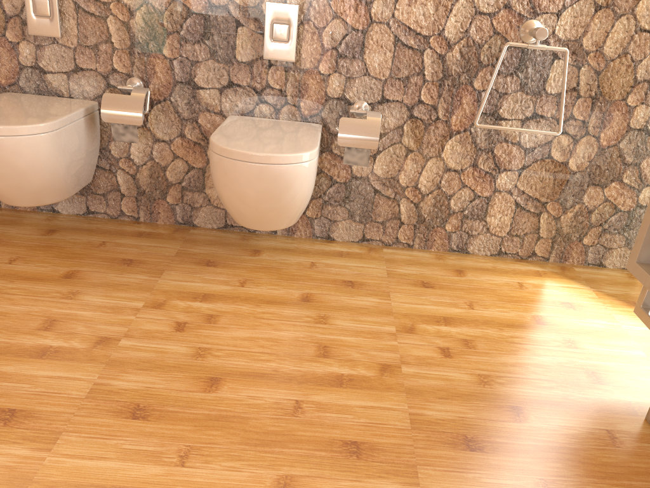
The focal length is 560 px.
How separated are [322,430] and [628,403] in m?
0.91

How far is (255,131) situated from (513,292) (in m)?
1.15

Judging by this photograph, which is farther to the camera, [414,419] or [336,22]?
[336,22]

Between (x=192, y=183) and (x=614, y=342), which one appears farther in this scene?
(x=192, y=183)

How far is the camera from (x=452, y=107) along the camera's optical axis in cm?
218

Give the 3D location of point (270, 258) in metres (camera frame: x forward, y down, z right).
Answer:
(2.24, 0.06, -0.22)

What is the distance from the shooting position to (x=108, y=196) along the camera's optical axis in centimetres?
237

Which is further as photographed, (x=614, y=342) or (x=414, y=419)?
(x=614, y=342)

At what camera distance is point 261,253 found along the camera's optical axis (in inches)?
89.9

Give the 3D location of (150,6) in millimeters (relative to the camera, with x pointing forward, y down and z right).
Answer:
(2062, -871, -638)

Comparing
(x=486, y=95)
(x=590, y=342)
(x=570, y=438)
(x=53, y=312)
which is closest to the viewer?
(x=570, y=438)

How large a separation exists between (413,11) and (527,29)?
417 mm

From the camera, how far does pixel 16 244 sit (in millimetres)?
2144

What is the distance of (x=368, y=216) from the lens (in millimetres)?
2379

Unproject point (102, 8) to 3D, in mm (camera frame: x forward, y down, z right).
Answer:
(2071, -865, -819)

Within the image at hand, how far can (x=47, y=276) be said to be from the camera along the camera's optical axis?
6.42 feet

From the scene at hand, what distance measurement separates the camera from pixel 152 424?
137cm

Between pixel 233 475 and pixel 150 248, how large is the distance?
1201 millimetres

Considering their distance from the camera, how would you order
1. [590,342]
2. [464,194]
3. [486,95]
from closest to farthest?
[590,342]
[486,95]
[464,194]

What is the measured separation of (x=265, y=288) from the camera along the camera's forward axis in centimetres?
203

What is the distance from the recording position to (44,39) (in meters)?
2.12

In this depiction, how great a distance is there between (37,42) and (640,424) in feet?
7.84

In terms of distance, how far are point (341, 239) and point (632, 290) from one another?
121cm
